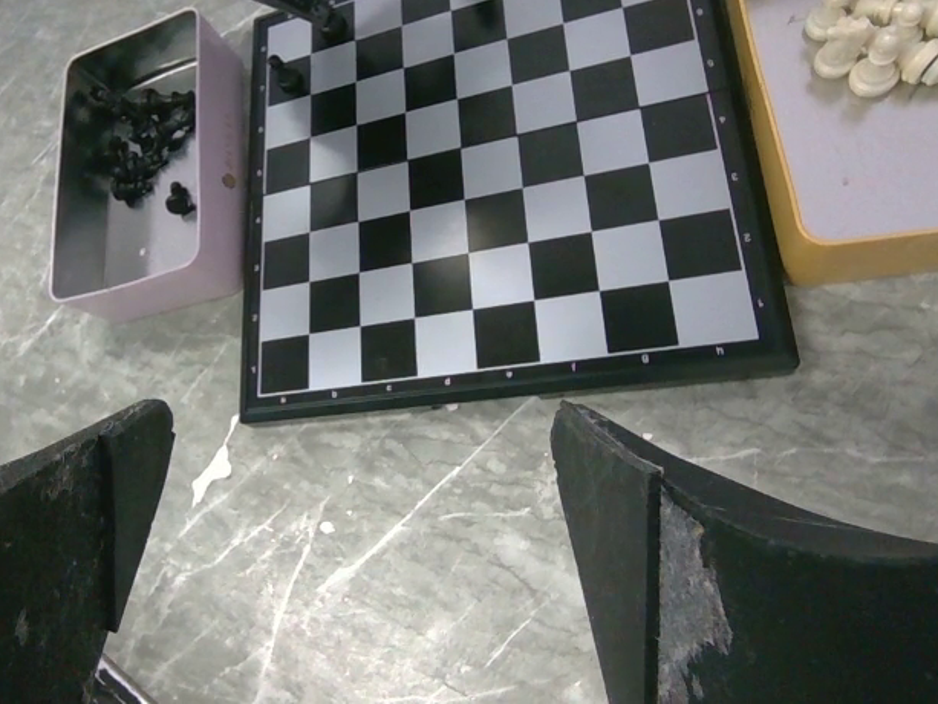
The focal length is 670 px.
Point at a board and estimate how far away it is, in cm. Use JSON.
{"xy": [510, 241], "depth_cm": 34.6}
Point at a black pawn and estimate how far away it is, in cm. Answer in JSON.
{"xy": [289, 80], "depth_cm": 42.7}
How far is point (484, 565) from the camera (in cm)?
32.5
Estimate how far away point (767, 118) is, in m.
0.29
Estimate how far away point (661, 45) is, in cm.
34.5
